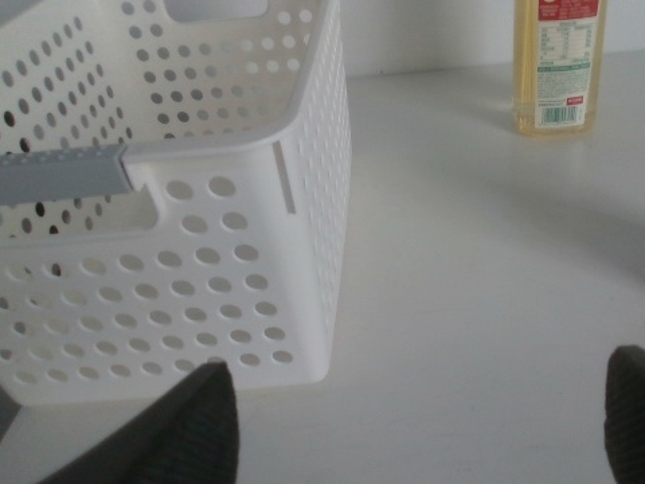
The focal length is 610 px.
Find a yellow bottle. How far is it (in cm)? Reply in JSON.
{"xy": [558, 24], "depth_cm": 40.6}
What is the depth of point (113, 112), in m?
0.422
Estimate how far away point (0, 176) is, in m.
0.201
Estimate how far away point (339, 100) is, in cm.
38.6
